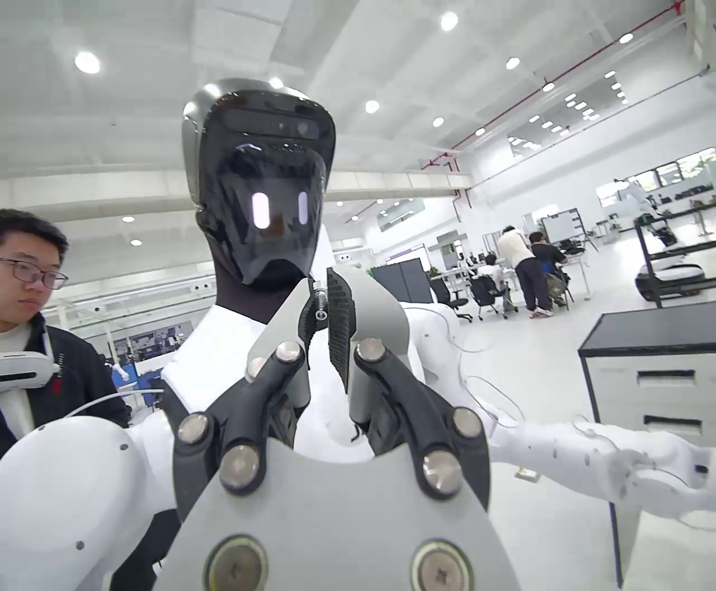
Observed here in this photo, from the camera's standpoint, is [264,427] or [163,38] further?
[163,38]

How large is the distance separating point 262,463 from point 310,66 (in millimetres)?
4484

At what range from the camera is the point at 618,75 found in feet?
14.756

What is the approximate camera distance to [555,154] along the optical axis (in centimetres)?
546.1

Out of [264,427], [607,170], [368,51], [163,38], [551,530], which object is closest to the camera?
[264,427]

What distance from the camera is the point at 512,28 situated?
143.23 inches

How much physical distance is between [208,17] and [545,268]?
523.9 cm

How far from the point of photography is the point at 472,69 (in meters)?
4.233

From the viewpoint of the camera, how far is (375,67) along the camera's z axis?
3.713 meters

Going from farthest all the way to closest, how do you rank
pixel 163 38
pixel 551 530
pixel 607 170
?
pixel 607 170, pixel 163 38, pixel 551 530

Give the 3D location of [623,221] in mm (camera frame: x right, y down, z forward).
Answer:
(5329, -1226, 4668)

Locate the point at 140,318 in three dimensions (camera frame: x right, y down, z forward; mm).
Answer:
(-4150, 659, 5459)

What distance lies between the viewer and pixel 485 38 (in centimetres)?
372.4

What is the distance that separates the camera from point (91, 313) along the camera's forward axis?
526.7cm

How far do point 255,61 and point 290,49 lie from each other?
441 mm

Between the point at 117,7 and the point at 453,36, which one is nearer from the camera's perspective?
the point at 117,7

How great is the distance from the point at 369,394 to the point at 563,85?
778.8cm

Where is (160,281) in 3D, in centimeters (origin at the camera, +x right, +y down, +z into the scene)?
(-393.9, -9.9, 578.8)

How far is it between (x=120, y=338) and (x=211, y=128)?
673.2cm

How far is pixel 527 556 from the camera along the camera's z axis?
3.181 feet

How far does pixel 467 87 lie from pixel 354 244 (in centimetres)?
391.0

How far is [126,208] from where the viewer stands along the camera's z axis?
379.2cm
